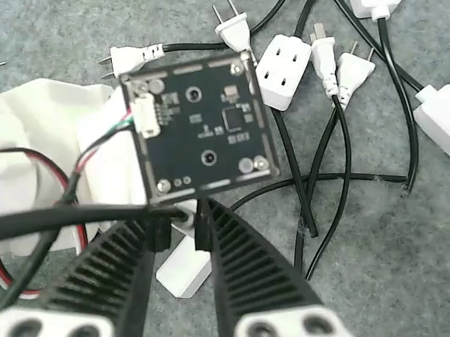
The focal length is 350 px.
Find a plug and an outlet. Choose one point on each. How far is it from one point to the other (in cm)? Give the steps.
Plug: at (355, 69), depth ~ 24.7 cm
Outlet: at (281, 67), depth ~ 24.0 cm
Offset in the image plane ~ 5.3 cm
Depth offset = 24.7 - 24.0 = 0.7 cm
Distance = sqrt(offset in the image plane**2 + depth offset**2) = sqrt(5.3**2 + 0.7**2) = 5.3 cm
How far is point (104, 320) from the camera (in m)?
0.075
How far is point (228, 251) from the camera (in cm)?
10.1
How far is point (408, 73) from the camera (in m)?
0.252
